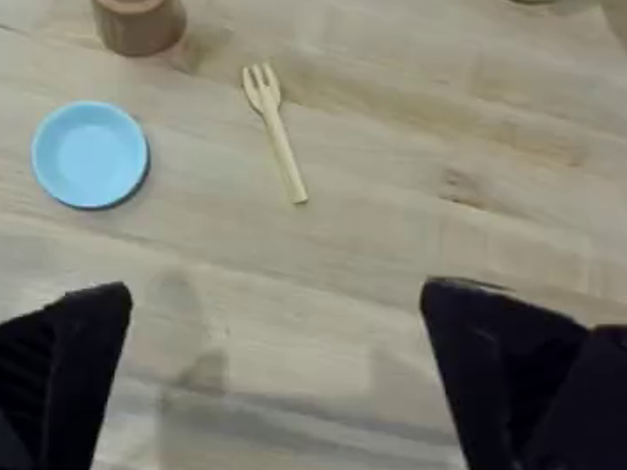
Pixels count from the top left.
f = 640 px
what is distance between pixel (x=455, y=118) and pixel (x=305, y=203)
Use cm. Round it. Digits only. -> 14
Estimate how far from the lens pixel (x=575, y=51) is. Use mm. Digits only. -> 556
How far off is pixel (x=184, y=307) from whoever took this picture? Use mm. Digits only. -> 441
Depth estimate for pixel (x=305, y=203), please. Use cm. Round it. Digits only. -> 48
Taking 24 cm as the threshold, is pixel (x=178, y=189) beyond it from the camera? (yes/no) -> Yes
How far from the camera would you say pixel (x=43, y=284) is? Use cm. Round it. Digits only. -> 43
